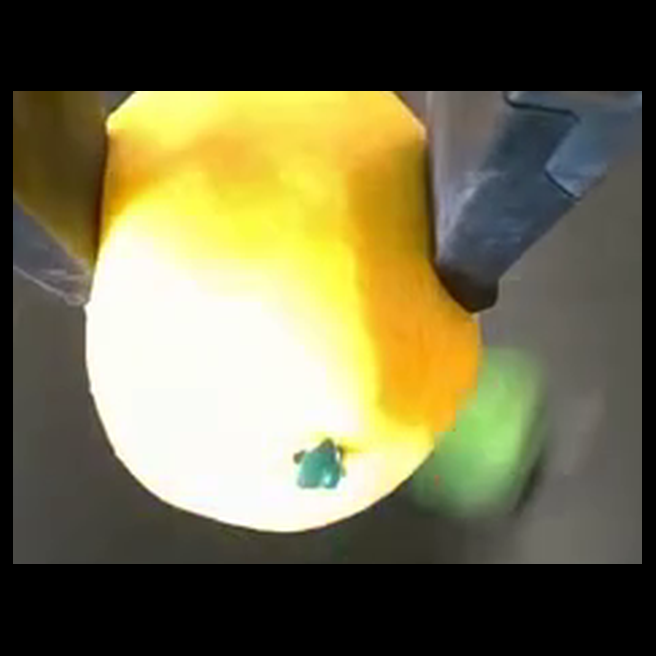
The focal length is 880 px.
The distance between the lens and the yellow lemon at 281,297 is 0.085 m.
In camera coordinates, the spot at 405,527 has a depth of 0.226 m.
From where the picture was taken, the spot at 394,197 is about 0.093 m away.
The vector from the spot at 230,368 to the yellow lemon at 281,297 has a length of 0.009 m.
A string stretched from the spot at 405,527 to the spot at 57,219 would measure 0.163 m.
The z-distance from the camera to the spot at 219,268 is 0.085 m.
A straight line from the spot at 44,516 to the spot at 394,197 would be 0.198 m long.
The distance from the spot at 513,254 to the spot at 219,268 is 0.029 m.
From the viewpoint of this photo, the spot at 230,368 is 0.086 m away.
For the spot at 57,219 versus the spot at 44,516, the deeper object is the spot at 44,516.
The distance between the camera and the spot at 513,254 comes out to 0.087 m.
